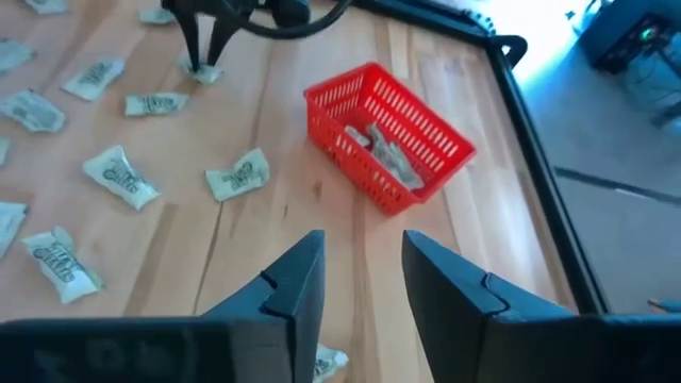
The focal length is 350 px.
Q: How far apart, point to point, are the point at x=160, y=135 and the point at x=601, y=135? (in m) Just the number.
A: 2.758
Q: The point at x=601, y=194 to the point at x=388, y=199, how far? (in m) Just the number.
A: 2.152
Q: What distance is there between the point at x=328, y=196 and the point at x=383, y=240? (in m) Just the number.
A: 0.067
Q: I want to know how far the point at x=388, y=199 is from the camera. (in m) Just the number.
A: 0.319
